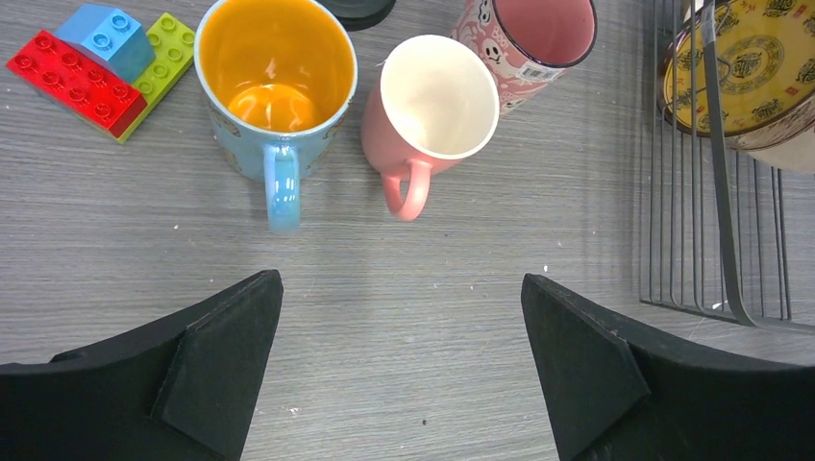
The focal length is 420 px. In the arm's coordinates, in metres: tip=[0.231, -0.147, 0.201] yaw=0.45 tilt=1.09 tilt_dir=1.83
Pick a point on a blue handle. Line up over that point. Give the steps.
Blue handle: pixel (281, 162)
Spot straight below the gripper: (320, 296)
Gap right in the picture ≈ -0.039 m
Gap up in the picture ≈ 0.069 m
Picture right, in the arm's axes = (cos(yaw), sin(yaw)) = (cos(0.45), sin(0.45)) = (0.900, 0.435)
Picture up, in the arm's axes = (-sin(yaw), cos(yaw)) = (-0.435, 0.900)
Move = gap right × picture right + gap up × picture up = -0.039 × (0.900, 0.435) + 0.069 × (-0.435, 0.900) = (-0.065, 0.045) m
New position = tip + move = (0.231, -0.147) + (-0.065, 0.045) = (0.166, -0.102) m
Distance to move = √((-0.065)² + 0.045²) = 0.079 m
Lined up to begin with (within 0.02 m)? 0.079 ≥ 0.02, so no
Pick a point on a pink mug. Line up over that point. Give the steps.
Pink mug: pixel (432, 108)
Spot straight below the gripper: (320, 296)
Gap right in the picture ≈ 0.077 m
Gap up in the picture ≈ 0.150 m
Picture right, in the arm's axes = (cos(yaw), sin(yaw)) = (cos(0.45), sin(0.45)) = (0.900, 0.435)
Picture up, in the arm's axes = (-sin(yaw), cos(yaw)) = (-0.435, 0.900)
Move = gap right × picture right + gap up × picture up = 0.077 × (0.900, 0.435) + 0.150 × (-0.435, 0.900) = (0.004, 0.168) m
New position = tip + move = (0.231, -0.147) + (0.004, 0.168) = (0.235, 0.021) m
Distance to move = √(0.004² + 0.168²) = 0.168 m
Lined up to begin with (within 0.02 m)? 0.168 ≥ 0.02, so no
